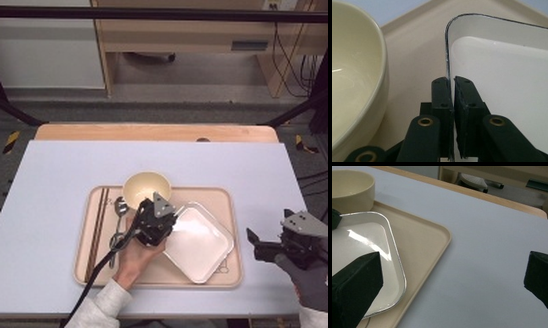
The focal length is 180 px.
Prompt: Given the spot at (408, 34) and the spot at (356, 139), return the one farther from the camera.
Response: The spot at (408, 34).

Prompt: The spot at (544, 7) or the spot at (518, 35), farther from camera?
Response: The spot at (544, 7).

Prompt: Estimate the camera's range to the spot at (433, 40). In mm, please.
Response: 191 mm.

